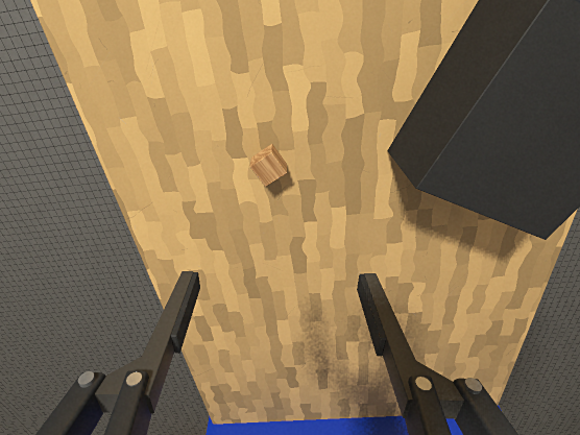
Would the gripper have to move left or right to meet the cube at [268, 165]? Should be left.
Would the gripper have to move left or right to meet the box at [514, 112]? Should be right.
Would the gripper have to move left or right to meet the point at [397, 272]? Should be right.
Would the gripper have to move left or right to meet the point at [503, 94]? Should be right.
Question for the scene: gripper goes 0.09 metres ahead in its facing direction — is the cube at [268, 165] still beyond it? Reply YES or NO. YES
